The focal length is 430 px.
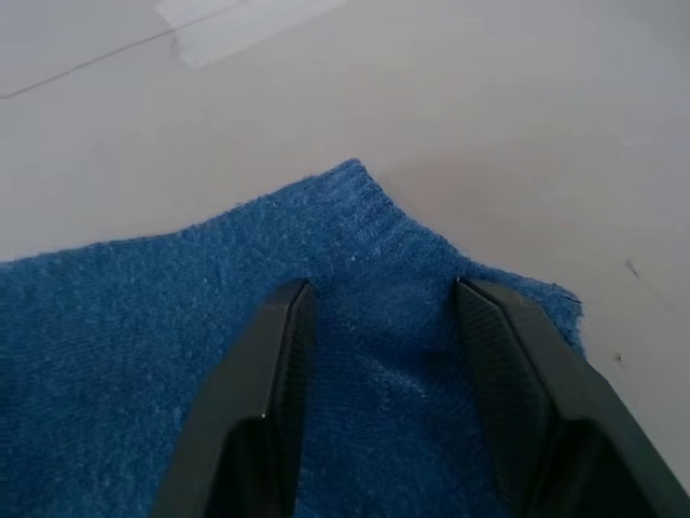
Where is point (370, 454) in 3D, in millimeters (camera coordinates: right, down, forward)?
(5, 39, 85)

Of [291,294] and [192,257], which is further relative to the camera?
[192,257]

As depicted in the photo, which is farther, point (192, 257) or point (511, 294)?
point (192, 257)

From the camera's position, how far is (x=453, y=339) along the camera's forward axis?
97 mm

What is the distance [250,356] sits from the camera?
6.8cm

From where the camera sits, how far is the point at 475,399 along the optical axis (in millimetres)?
87

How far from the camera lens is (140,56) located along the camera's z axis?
0.571 ft

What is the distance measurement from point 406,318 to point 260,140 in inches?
2.68

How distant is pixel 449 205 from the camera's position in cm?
10.6

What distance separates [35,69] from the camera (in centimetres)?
17.6

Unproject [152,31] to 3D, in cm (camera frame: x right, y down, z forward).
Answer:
(-8.4, -9.9, 18.3)

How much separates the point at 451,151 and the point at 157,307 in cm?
8.8

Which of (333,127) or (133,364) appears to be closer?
(133,364)

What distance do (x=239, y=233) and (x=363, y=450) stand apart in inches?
2.46

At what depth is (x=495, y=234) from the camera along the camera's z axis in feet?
0.34

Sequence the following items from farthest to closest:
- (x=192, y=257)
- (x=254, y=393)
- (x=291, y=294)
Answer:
(x=192, y=257)
(x=291, y=294)
(x=254, y=393)

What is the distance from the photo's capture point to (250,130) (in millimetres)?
131

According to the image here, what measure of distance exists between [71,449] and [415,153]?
0.11 meters

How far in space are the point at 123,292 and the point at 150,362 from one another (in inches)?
0.81

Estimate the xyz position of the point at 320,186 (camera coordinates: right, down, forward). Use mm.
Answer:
(-7, -20, 119)

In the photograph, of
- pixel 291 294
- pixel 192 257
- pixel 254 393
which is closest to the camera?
pixel 254 393

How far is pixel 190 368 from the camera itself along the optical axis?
0.10m

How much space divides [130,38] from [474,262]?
6.94 inches
